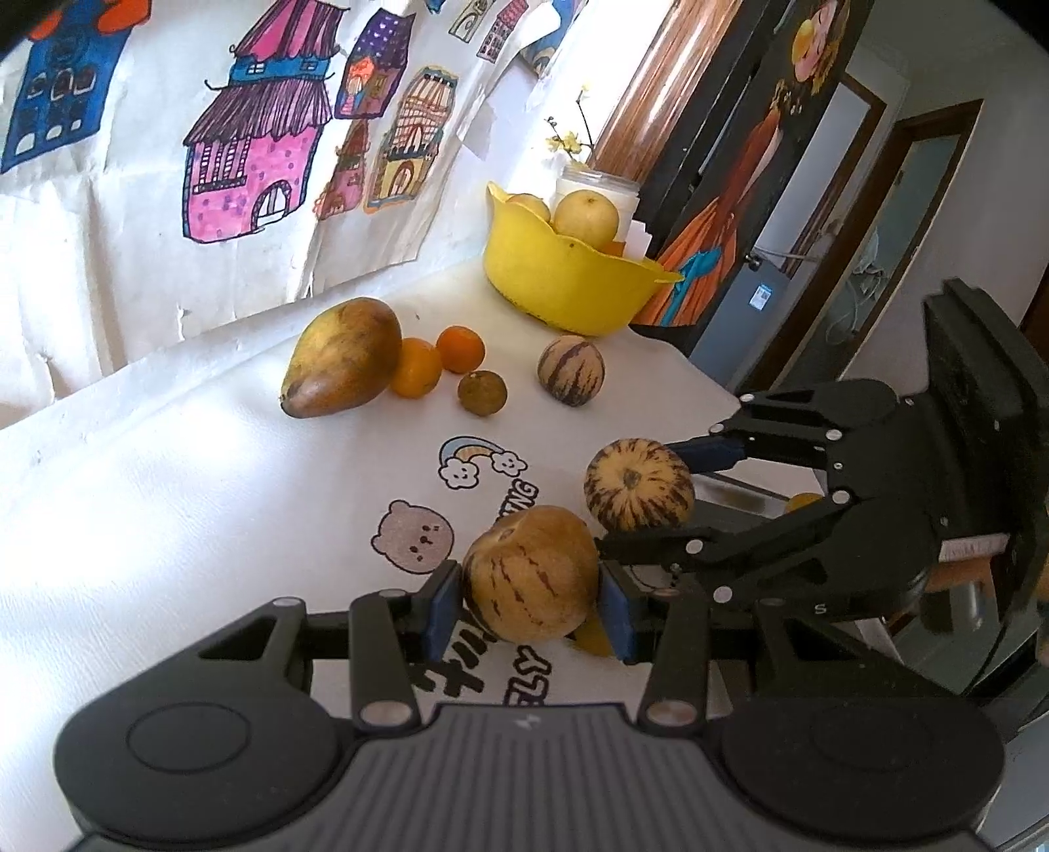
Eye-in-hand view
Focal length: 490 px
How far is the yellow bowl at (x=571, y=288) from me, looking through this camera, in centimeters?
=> Around 41.2 centimeters.
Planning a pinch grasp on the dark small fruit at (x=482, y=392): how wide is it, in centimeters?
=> Just about 2.9 centimeters.
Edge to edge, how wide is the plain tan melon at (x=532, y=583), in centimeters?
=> roughly 4.0 centimeters
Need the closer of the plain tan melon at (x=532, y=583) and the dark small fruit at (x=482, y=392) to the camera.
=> That's the plain tan melon.
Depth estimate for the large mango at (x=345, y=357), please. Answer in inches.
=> Roughly 8.1 inches from the viewpoint.
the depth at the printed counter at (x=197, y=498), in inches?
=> The depth is 6.0 inches.
